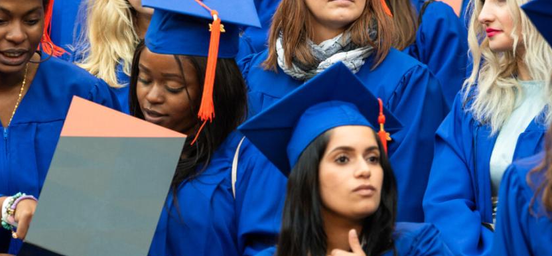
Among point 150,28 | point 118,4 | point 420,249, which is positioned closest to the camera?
point 420,249

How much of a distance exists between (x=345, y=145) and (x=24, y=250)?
0.98 metres

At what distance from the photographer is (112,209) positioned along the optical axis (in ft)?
26.4

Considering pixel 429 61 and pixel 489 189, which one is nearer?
pixel 489 189

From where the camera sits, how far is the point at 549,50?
949cm

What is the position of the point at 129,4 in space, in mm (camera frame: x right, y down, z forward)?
(-606, -511, 11359)

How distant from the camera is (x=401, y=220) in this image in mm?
10014

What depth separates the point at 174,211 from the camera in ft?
29.9

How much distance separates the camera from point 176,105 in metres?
9.29

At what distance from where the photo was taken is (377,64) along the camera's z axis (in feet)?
33.8

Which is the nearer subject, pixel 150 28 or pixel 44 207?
pixel 44 207

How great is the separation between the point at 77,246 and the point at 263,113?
2.34 ft

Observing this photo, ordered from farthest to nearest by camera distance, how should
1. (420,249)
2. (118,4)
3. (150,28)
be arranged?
(118,4), (150,28), (420,249)

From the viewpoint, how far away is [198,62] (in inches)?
369

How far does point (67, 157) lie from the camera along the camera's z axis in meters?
8.16

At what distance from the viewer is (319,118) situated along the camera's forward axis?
26.8 ft

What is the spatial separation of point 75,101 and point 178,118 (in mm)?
1047

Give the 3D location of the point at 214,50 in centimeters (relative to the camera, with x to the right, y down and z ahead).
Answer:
(-20, -26, 919)

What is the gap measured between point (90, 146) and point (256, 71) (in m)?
2.58

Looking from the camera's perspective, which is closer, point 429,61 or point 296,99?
point 296,99

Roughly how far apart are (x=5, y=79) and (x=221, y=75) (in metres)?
0.74

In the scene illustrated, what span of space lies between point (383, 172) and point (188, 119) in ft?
4.56

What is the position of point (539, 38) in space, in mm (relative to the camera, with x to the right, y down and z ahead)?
(900, -308, 9462)
